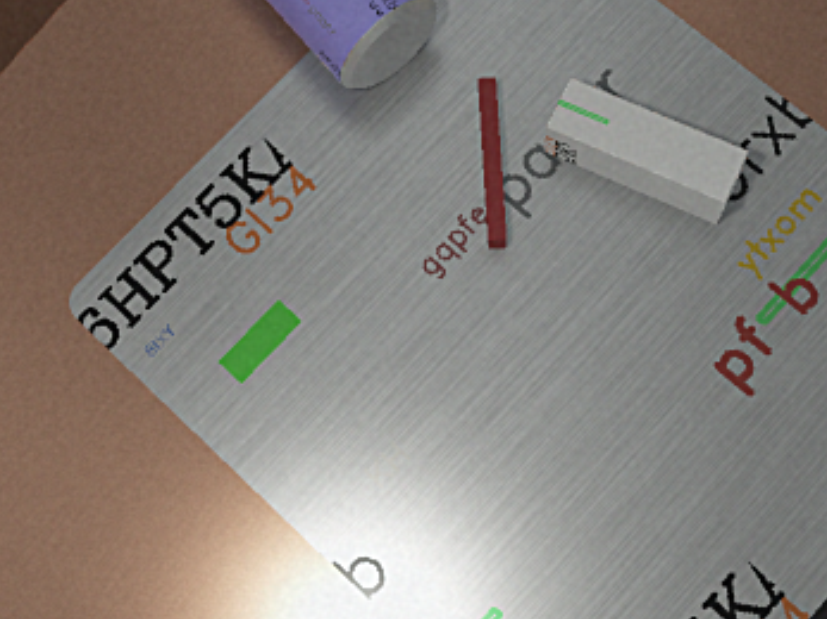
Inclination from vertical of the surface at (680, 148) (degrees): 90
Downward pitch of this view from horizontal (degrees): 75
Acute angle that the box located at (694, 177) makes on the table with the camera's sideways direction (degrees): 26
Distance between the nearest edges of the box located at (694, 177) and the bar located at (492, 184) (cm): 2.3
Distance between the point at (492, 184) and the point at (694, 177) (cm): 10.5
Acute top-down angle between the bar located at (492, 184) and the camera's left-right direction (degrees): 87
